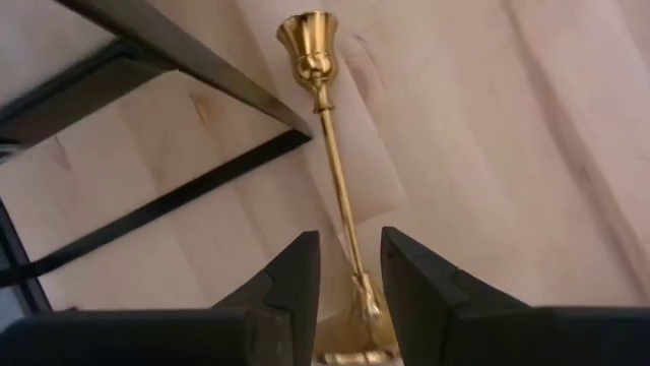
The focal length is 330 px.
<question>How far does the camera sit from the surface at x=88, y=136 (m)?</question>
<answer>0.209 metres</answer>
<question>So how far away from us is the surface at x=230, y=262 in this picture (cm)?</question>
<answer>19.8 centimetres</answer>
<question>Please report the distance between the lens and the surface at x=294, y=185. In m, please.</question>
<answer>0.192 metres</answer>
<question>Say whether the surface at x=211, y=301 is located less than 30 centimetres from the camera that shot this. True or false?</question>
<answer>True</answer>
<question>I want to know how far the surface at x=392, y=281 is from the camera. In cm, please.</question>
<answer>9.3 centimetres</answer>
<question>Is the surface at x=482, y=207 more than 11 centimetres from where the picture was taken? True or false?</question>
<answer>True</answer>
